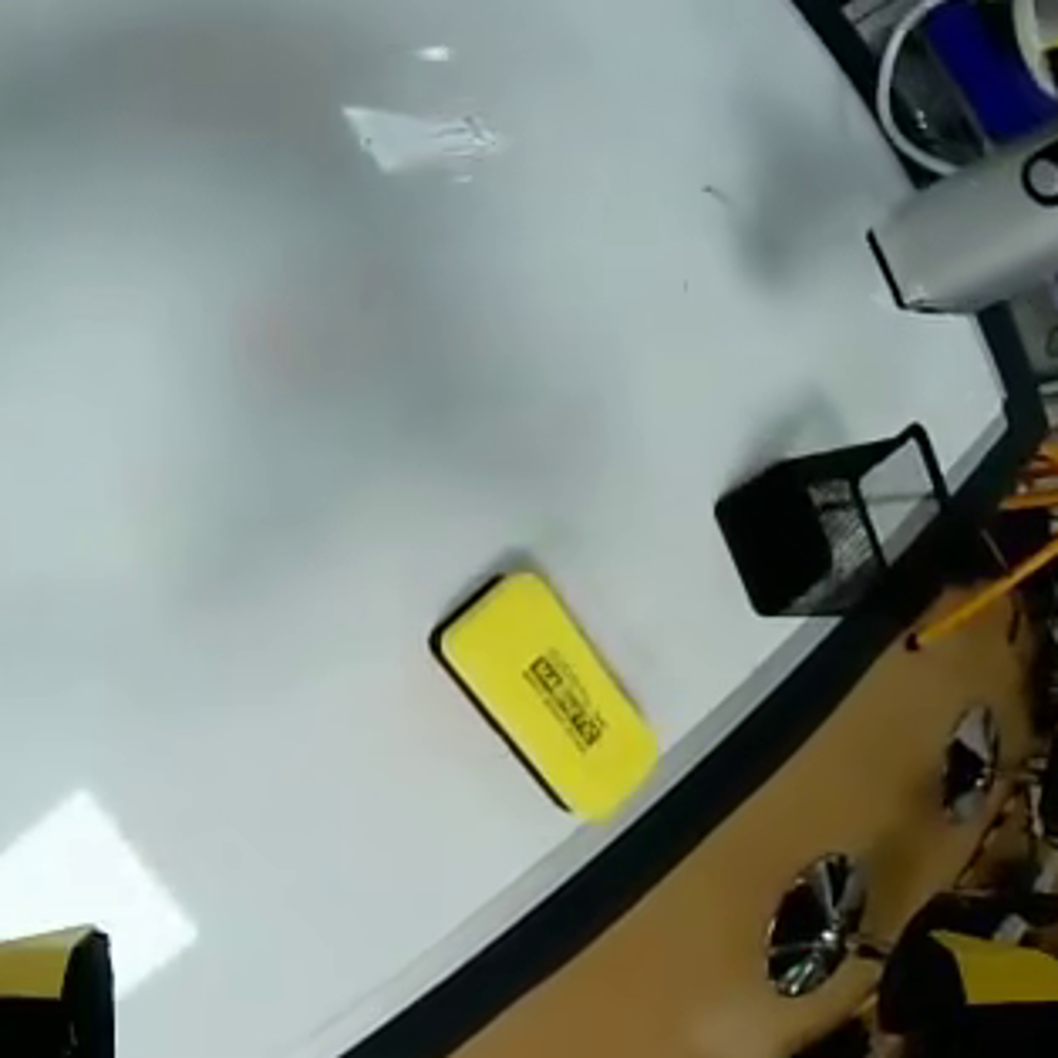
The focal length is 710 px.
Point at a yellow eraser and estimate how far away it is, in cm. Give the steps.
Location: (513, 648)
Endpoints: (502, 737), (599, 659)
Span in pixels = √((599 − 502)² + (737 − 659)²) = 124 px
True span ≈ 5.3 cm
Distance from the camera = focal length × true span ÷ span in pixels = 710 × 5.3 ÷ 124 = 30.3 cm
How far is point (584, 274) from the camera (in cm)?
32.6
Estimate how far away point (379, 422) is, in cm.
28.4
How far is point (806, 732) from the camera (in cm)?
40.0
